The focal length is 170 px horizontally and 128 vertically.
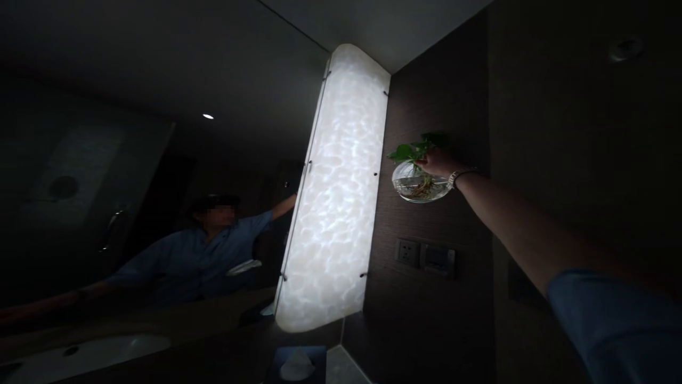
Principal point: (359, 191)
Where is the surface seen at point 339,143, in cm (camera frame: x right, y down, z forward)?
(-6.6, -21.4, 56.5)

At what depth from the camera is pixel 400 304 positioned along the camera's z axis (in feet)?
1.50

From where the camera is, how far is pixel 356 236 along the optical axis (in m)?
0.58

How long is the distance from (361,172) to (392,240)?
32.4 cm

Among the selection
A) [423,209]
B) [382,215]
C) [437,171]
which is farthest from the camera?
[382,215]

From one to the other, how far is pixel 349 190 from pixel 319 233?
0.20 metres

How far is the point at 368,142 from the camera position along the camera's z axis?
25.65 inches

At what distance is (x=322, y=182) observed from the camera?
532 mm

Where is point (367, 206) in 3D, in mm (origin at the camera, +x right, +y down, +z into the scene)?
(31, 76, 618)

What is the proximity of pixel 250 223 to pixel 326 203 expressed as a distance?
73.9 centimetres

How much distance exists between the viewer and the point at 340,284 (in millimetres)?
526

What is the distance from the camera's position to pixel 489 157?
0.40 m

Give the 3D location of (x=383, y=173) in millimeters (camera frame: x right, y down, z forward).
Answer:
(97, -97, 674)

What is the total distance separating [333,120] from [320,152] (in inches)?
5.96

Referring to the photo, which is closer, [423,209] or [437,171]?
[437,171]

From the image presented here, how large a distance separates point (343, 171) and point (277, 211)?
2.548ft

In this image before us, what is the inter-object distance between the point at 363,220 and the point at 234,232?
793mm

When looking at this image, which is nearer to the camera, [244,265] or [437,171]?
[437,171]

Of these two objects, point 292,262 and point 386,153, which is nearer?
point 292,262

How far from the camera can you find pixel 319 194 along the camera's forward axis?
524 mm

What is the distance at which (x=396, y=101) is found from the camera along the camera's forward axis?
709 mm

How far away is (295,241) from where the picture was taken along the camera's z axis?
0.52 m

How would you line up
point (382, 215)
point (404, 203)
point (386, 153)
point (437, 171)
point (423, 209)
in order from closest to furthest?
point (437, 171)
point (423, 209)
point (404, 203)
point (382, 215)
point (386, 153)
